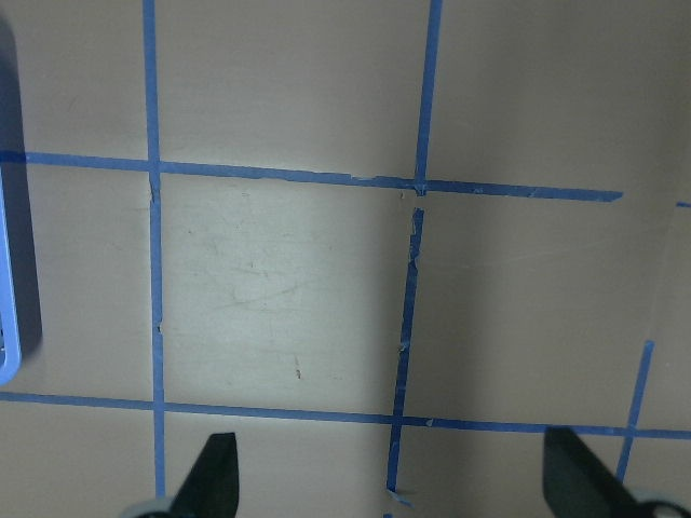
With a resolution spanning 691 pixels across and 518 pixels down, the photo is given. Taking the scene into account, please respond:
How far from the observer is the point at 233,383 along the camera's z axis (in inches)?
19.67

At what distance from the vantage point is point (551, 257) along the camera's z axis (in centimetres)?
47.1

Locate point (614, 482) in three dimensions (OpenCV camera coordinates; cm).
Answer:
(6.1, 5.1, 11.4)

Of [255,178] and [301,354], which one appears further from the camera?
[301,354]

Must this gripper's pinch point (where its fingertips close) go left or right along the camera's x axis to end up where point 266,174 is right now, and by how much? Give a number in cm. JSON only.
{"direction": "left", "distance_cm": 8.7}

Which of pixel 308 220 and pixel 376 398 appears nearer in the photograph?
pixel 308 220

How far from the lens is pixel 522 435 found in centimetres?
51.5

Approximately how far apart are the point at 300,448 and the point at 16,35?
0.460 m

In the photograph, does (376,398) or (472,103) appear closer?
(472,103)

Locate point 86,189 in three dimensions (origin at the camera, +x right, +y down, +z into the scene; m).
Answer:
(-0.237, -0.065, 0.453)

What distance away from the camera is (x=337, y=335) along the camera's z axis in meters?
0.488

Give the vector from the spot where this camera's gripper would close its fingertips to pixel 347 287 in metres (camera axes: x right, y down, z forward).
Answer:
(-0.014, -0.032, 0.316)

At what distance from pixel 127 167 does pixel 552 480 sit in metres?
0.427

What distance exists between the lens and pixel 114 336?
48.7 centimetres

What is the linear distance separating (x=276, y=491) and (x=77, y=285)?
0.955 ft

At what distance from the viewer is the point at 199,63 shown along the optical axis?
1.406 ft

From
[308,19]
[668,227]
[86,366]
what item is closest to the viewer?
[308,19]

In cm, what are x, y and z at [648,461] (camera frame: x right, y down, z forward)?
(31.5, 21.1, 52.4)

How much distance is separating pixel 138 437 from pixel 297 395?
17.1cm

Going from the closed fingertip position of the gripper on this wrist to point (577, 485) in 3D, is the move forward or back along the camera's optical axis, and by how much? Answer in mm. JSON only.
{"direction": "back", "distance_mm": 37}

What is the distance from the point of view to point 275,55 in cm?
42.7

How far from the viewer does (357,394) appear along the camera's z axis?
0.503 m

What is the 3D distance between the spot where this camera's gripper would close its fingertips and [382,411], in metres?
0.361

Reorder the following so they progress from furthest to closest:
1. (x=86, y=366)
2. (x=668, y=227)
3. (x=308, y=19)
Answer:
1. (x=86, y=366)
2. (x=668, y=227)
3. (x=308, y=19)

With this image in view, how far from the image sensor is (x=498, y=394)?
50.4 centimetres

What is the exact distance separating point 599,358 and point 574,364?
0.025m

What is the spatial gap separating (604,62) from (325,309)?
330 millimetres
